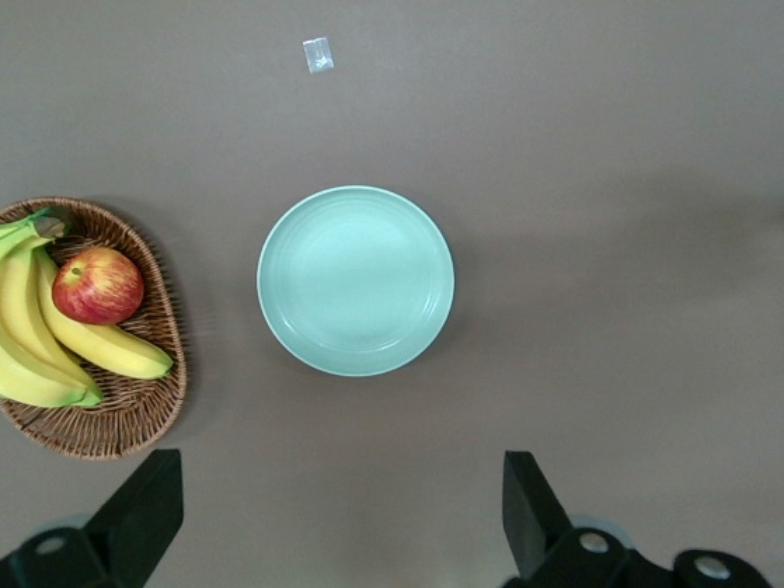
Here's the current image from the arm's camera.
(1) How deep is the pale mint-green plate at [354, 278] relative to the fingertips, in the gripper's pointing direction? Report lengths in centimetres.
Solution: roughly 40.6 cm
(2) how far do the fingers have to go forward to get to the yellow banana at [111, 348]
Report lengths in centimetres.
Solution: roughly 36.3 cm
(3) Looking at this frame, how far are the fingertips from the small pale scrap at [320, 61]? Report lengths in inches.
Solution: roughly 17.5 in
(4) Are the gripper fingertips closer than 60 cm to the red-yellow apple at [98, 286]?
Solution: yes
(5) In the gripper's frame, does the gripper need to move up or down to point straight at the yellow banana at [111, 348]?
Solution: down
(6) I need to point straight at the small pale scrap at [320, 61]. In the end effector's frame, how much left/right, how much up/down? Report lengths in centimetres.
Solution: left by 4.7 cm / up by 22.0 cm
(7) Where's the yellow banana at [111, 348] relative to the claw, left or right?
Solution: left
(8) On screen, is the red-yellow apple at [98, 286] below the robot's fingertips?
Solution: no
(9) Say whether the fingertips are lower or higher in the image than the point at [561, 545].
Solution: higher
